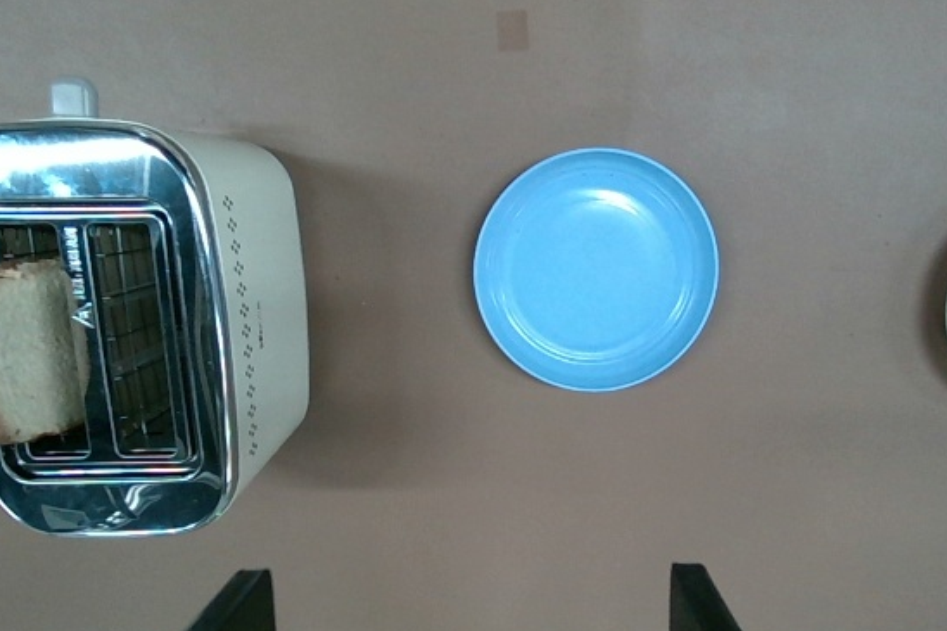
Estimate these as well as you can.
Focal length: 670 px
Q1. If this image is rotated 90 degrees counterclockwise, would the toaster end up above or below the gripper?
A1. Below

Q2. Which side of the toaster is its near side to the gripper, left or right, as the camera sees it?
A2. Right

